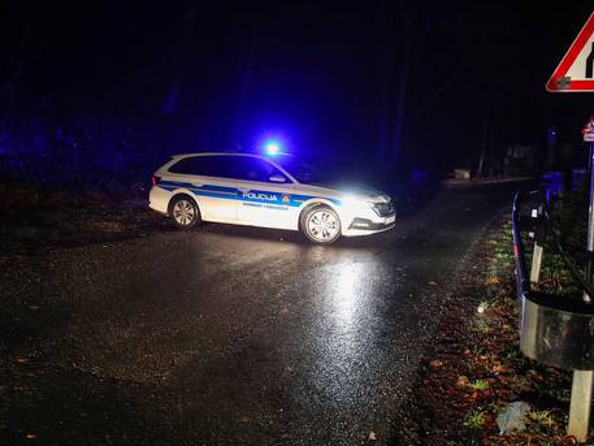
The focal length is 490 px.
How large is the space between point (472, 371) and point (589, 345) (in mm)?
1699

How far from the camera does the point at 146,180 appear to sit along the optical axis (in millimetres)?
16079

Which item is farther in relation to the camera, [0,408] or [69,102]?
[69,102]

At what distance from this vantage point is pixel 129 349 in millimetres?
4569

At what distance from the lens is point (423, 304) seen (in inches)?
238

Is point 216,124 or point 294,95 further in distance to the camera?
point 294,95

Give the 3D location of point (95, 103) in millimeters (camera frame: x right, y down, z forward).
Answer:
(-8058, -4814, 20159)

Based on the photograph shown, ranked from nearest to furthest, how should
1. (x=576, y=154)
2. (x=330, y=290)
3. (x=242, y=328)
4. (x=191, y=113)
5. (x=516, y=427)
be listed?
(x=516, y=427) → (x=242, y=328) → (x=330, y=290) → (x=191, y=113) → (x=576, y=154)

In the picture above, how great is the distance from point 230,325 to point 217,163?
19.3 ft

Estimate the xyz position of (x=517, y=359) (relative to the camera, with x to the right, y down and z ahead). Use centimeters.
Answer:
(198, 122, 428)

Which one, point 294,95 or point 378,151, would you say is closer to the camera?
point 378,151

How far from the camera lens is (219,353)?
457 centimetres

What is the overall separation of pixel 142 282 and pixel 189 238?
304 centimetres

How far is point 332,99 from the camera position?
120ft

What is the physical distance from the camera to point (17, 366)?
417 cm

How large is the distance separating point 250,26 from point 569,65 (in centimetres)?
2280

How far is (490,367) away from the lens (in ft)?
13.9

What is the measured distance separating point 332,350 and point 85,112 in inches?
680

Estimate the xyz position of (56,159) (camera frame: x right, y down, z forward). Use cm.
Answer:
(-747, -200, 1579)

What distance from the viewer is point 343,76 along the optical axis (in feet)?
116

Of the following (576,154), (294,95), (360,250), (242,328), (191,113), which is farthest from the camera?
(576,154)

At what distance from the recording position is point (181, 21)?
2490 centimetres

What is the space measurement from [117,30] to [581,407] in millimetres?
25853
